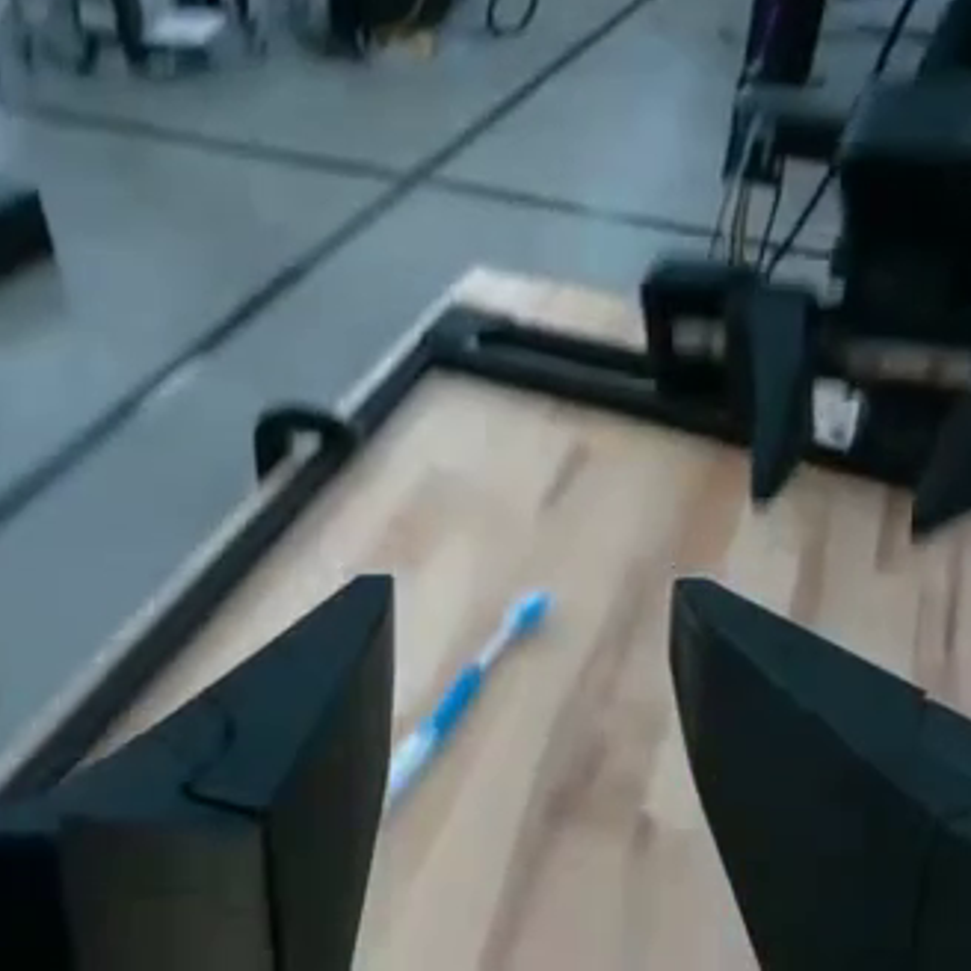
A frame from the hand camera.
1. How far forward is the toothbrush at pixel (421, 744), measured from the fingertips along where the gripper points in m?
0.323m
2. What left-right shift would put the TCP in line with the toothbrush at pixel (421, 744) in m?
0.024m left
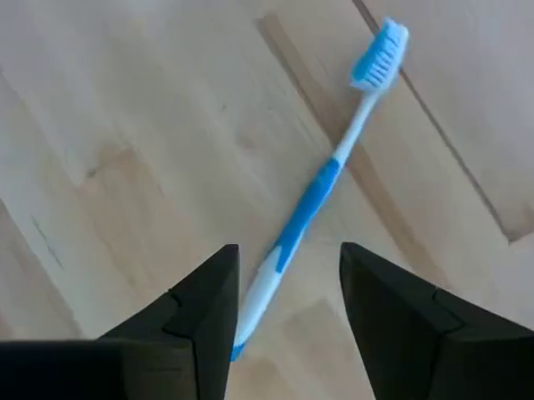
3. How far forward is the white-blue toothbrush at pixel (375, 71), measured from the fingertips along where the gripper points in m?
0.078m
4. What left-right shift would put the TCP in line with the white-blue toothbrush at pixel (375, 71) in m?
0.040m right
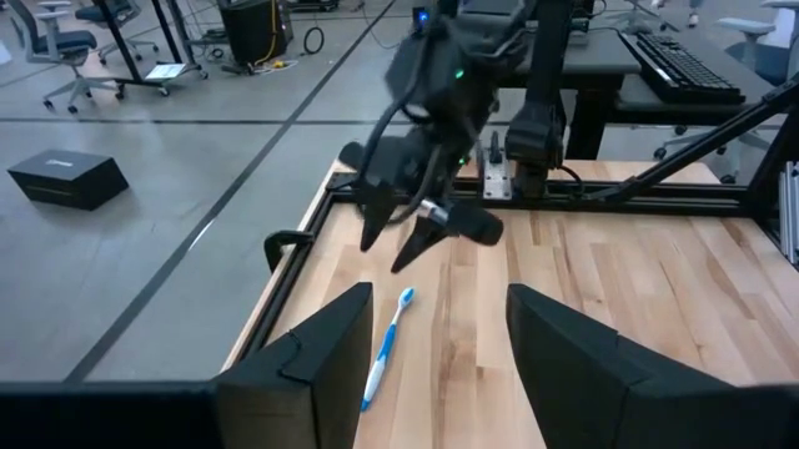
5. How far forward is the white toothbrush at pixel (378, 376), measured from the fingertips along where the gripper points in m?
0.291m
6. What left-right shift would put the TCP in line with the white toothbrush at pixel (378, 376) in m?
0.040m left
